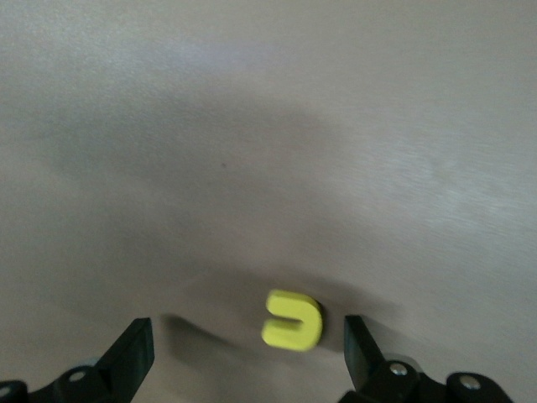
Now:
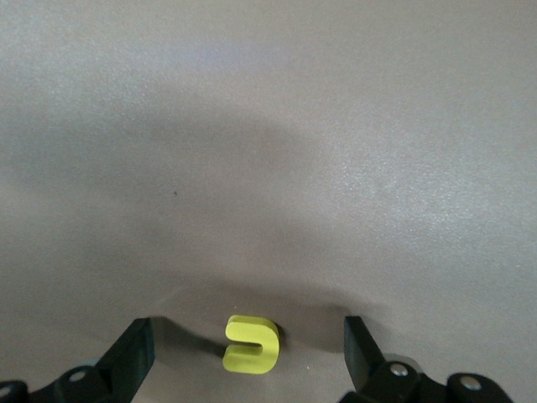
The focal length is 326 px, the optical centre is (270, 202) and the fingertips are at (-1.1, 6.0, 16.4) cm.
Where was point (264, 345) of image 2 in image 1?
[305, 321]
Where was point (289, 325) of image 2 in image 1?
[326, 305]
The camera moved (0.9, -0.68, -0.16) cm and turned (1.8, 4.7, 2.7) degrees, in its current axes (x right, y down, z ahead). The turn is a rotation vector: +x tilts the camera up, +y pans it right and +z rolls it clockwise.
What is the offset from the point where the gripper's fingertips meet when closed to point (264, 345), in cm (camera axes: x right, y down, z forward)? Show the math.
In image 1: (305, 321)
Lens distortion: small
Without the rotation = (305, 321) rotated by (-1.8, -4.7, -2.7) degrees = (284, 331)
Parallax in x = 284 − 264 = 20 px
Pixels from centre = 284 − 270 = 14 px
Depth = (focal length × move right − pixels from centre × move ahead) / parallax = (326 × 0.9 − 14 × (-0.16)) / 20 = (293.4 − (-2.24)) / 20 = 295.64 / 20 = 14.8 cm
Right of the camera = (x − centre x) × depth / focal length = (264 − 270) × 14.8 / 326 = -0.3 cm
Down from the camera = (y − centre y) × depth / focal length = (345 − 202) × 14.8 / 326 = 6.5 cm
From the fingertips = (right, down, depth) − fingertips = (-0.3, 6.5, 14.8) − (-1.1, 6.0, 16.4) = (0.8, 0.5, -1.6) cm
Between the fingers? yes
